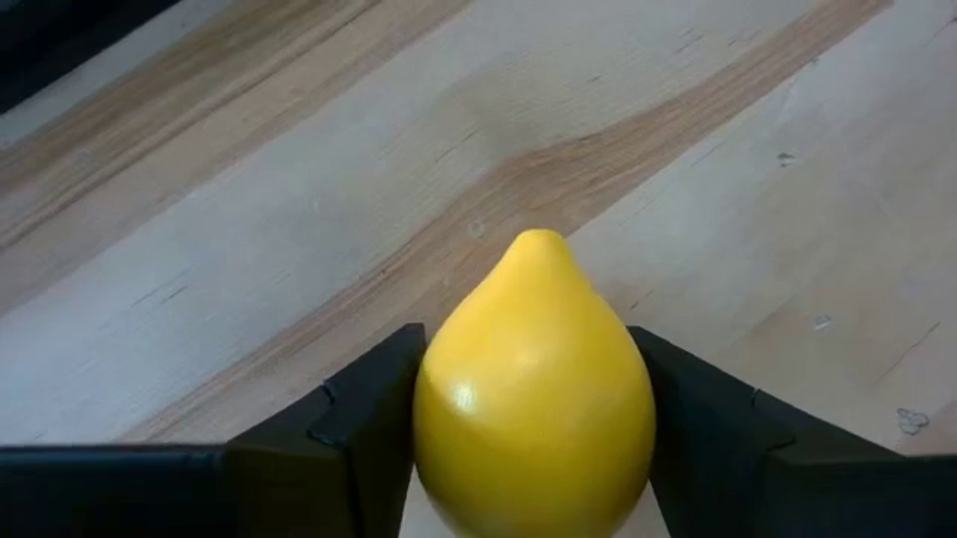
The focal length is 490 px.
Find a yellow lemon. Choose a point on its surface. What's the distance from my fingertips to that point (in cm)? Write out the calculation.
Where the fingertips would meet: pixel (526, 358), depth: about 11.0 cm
Yellow lemon: pixel (533, 416), depth: about 7.3 cm
Forward = object depth - fingertip depth = 7.3 - 11.0 = -3.7 cm
Right of the fingertips: about -0.2 cm
Down from the fingertips: about 0.3 cm
Total distance = sqrt(forward^2 + right^2 + down^2) = sqrt((-3.7)^2 + (-0.2)^2 + 0.3^2) = 3.7 cm
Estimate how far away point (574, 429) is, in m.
0.073
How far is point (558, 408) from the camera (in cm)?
7.4
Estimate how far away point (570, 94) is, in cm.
11.6
